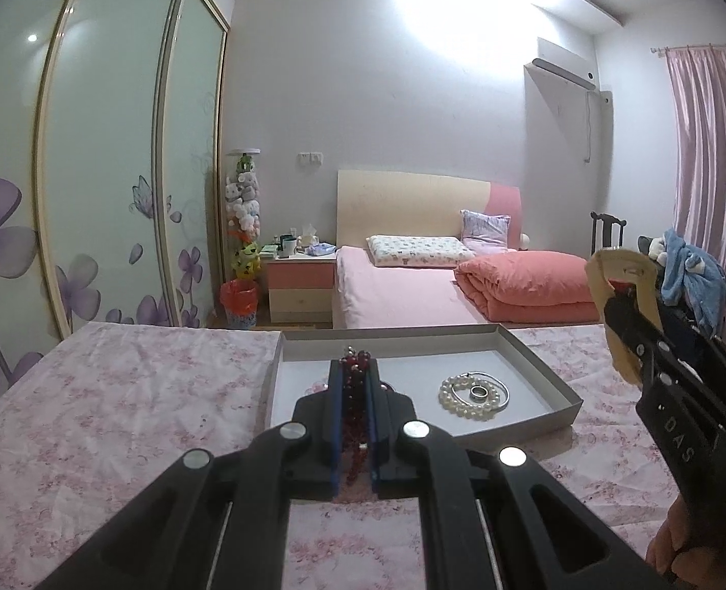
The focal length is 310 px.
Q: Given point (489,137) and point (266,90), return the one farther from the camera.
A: point (489,137)
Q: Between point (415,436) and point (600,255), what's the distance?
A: 0.15 meters
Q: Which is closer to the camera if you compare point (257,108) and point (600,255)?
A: point (600,255)
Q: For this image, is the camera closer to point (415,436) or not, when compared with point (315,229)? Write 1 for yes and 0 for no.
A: 1
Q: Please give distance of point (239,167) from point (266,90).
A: 0.64 meters
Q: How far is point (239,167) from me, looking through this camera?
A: 1.86 meters
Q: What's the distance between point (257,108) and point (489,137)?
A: 1.79 meters
